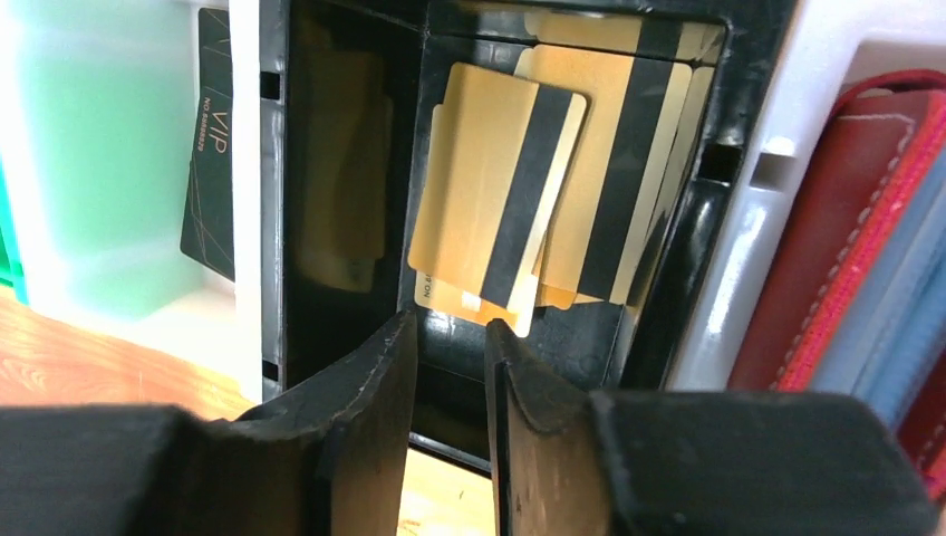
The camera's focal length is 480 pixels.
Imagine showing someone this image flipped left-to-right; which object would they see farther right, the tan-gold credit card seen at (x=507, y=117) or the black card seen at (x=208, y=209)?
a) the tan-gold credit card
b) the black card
b) the black card
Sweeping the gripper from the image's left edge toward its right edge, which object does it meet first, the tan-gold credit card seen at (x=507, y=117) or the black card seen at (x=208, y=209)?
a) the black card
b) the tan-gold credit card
a) the black card
